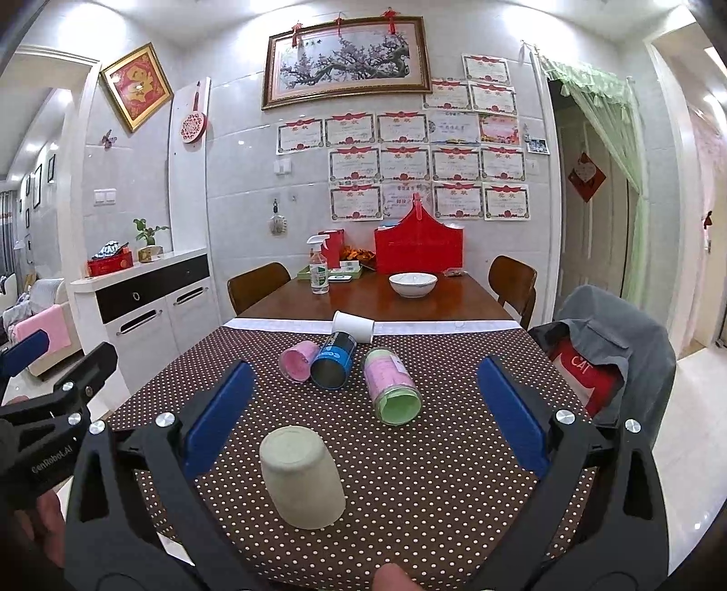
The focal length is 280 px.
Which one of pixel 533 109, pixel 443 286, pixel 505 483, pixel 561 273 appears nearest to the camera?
pixel 505 483

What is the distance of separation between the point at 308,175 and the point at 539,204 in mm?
1326

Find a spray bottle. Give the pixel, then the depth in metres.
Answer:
[318, 268], 1.038 metres

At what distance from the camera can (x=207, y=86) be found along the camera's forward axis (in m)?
1.34

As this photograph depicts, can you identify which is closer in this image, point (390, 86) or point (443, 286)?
point (443, 286)

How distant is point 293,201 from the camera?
59.39 inches

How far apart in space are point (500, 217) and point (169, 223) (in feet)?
7.04

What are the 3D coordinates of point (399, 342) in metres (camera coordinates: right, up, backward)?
(0.076, -0.142, -0.635)

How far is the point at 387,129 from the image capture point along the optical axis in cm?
135.3

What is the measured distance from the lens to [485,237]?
1440 mm

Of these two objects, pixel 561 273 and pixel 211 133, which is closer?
pixel 211 133

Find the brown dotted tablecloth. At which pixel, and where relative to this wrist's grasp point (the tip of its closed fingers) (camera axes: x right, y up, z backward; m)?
(432,478), offset (0.078, -0.200, -0.140)

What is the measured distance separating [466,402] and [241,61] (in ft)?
6.96

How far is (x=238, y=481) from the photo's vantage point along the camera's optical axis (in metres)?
0.26

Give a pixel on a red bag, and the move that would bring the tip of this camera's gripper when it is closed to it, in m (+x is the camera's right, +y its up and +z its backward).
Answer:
(418, 246), offset (0.243, 0.199, -1.155)

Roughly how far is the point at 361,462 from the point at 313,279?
2.629ft

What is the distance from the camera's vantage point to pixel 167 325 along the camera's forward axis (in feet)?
4.05

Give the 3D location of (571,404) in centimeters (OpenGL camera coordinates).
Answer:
(33.9, -20.4, -33.6)

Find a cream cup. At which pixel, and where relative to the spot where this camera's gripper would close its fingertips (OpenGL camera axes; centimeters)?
[302, 478], offset (-5.4, -12.8, -5.9)

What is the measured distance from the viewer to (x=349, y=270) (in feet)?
4.44

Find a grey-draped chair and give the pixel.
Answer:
[609,346]

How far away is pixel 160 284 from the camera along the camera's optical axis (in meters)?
1.20

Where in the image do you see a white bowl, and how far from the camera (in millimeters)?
(412, 284), 922 millimeters
